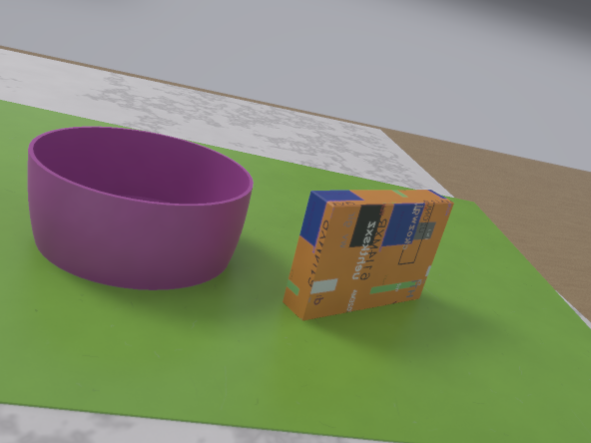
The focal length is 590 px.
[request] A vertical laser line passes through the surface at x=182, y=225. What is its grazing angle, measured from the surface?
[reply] 1 deg.
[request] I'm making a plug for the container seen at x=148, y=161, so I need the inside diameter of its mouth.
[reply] 126 millimetres.
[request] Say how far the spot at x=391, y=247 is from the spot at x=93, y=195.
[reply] 175 millimetres.
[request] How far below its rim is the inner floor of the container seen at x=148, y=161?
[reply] 48 millimetres.
